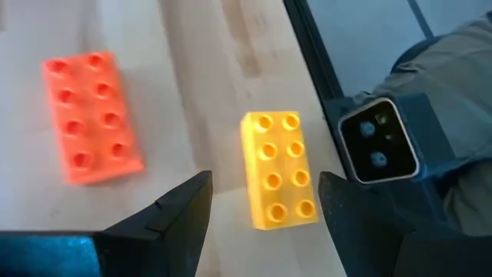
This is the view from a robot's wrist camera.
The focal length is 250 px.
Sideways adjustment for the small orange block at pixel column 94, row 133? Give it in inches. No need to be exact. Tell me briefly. Maybe 3 inches left.
